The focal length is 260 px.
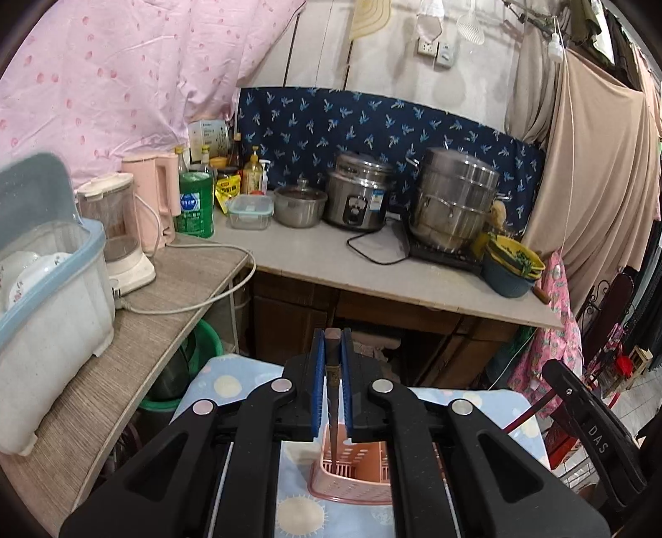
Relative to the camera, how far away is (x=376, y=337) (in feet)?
3.722

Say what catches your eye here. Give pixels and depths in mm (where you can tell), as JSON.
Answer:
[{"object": "pink utensil caddy", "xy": [353, 478]}, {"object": "blue patterned tablecloth", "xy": [215, 386], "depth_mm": 368}, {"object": "wooden counter", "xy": [123, 332], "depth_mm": 330}, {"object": "dark brown chopstick", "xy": [332, 399]}, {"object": "back counter", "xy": [372, 269], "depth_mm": 713}]

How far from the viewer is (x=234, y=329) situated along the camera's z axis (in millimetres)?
758

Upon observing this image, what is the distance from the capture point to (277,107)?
95.8 cm

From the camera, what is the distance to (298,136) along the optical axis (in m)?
1.024

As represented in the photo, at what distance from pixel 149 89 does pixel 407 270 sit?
94.0 centimetres

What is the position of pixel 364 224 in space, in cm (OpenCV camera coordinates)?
(11.8, -15.5, 88.4)

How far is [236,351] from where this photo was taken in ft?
2.614

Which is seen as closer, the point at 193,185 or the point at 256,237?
the point at 193,185

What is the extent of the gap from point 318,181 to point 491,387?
1270 mm

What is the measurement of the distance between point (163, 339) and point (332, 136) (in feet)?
3.220

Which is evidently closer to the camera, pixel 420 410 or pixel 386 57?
pixel 420 410

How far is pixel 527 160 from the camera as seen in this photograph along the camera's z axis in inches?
32.92

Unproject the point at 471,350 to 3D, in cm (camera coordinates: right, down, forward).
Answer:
(54.0, 31.3, 84.7)

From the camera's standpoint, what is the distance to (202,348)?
65.4 cm

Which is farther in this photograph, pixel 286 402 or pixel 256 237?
pixel 256 237

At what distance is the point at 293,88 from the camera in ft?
2.950

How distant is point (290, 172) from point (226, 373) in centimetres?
97.8
